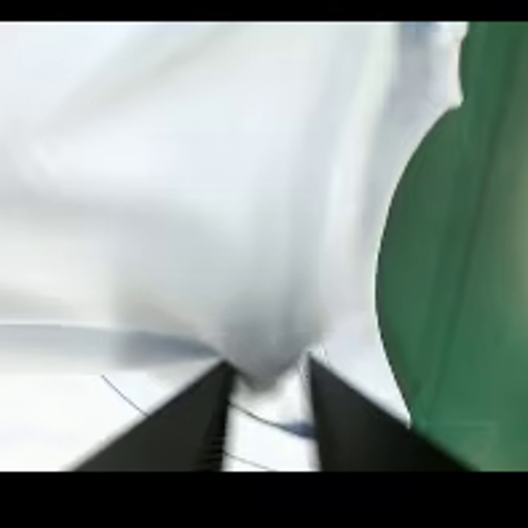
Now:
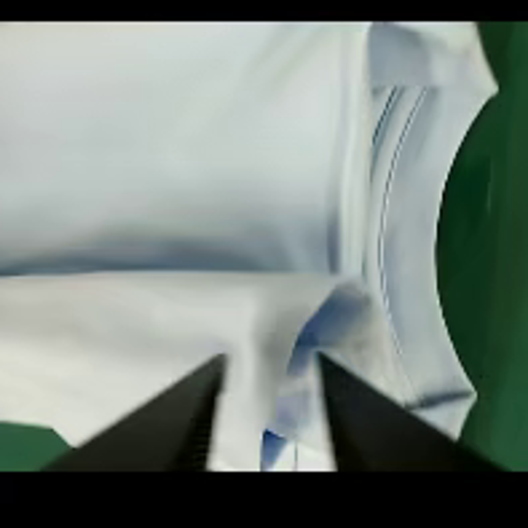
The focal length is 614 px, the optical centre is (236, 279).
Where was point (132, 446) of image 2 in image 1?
on the gripper
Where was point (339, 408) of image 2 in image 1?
on the gripper
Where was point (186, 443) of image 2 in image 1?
on the gripper
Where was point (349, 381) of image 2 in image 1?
on the gripper
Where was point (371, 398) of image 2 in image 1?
on the gripper
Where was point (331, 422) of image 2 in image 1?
on the gripper
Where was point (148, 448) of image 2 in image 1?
on the gripper
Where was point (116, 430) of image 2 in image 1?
on the gripper
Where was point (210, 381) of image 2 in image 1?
on the gripper
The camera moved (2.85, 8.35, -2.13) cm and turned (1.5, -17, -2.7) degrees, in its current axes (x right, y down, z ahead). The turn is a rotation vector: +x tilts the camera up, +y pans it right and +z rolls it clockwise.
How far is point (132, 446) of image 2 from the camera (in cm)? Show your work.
Same point in image 1: it moves with the camera, so can't triangulate
Estimated depth ≈ 11.2 cm
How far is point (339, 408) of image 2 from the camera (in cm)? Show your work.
Same point in image 1: it moves with the camera, so can't triangulate
Estimated depth ≈ 13.5 cm
